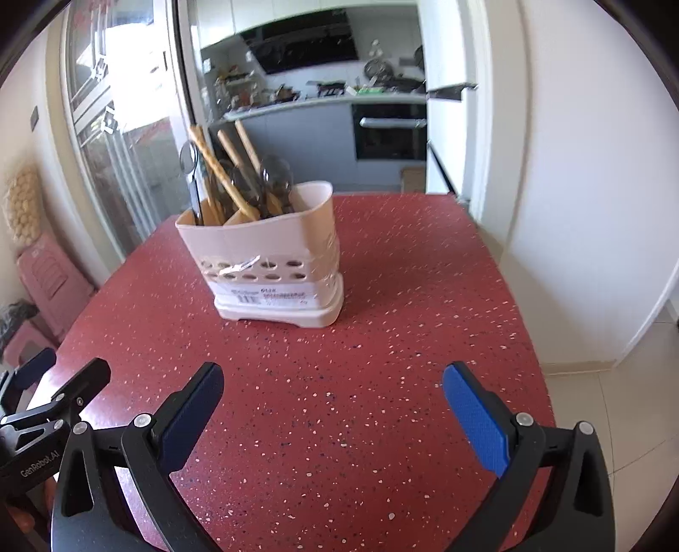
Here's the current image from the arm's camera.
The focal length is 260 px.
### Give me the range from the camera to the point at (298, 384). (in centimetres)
23.0 cm.

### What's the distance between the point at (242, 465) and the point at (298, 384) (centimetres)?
9.3 cm.

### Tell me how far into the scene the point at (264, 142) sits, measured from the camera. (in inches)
70.9 in.

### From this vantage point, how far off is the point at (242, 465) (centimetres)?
17.2 cm.

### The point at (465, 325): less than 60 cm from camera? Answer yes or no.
Yes.

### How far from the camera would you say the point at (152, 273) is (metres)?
0.416 m.

